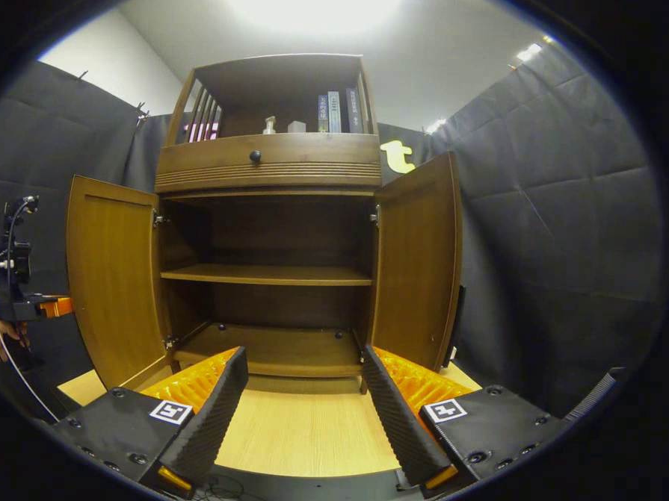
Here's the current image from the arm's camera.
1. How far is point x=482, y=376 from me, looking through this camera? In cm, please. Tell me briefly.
Somewhere near 15.2 centimetres.
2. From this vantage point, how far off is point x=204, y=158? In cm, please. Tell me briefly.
Around 8.4 centimetres.
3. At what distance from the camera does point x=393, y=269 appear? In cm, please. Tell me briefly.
8.5 centimetres from the camera.
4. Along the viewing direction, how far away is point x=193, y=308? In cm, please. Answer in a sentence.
It's roughly 12.5 centimetres from the lens.
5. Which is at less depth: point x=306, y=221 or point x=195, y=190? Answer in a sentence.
Point x=195, y=190 is closer to the camera.
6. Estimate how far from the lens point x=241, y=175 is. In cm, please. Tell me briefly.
Looks like 8.7 centimetres.
